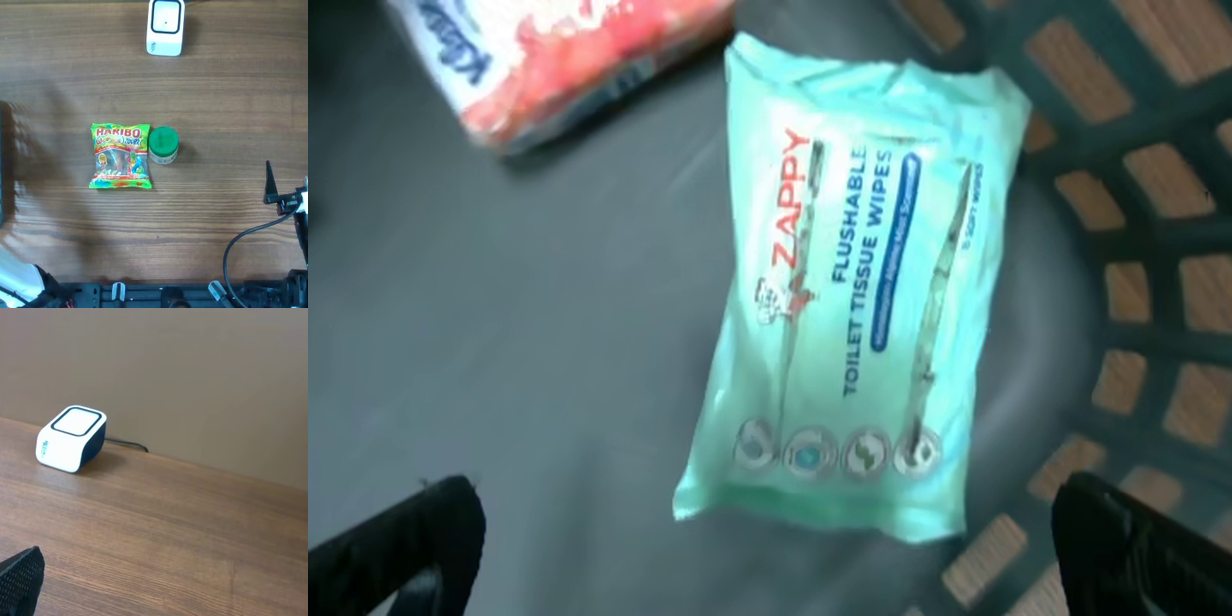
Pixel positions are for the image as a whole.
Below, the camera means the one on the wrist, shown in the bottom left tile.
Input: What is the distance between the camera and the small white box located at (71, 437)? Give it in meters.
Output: 0.490 m.
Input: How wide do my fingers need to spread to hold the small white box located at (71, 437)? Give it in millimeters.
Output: 111 mm.
